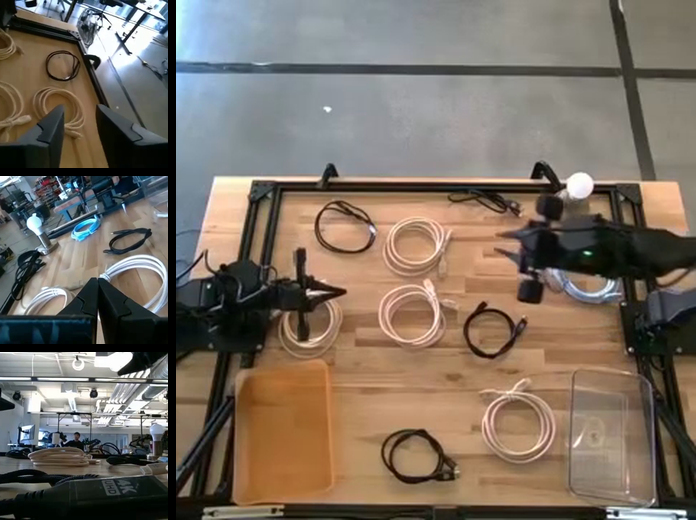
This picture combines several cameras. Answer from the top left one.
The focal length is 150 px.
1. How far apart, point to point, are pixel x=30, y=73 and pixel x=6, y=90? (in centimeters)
~11 centimeters.
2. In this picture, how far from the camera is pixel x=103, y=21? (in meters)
~3.64 meters.
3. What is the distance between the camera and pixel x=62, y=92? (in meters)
~0.46 meters.
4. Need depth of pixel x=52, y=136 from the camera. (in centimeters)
~6 centimeters.
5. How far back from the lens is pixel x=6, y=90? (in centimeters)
~37 centimeters.
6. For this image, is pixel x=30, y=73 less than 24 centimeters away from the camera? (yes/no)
No.
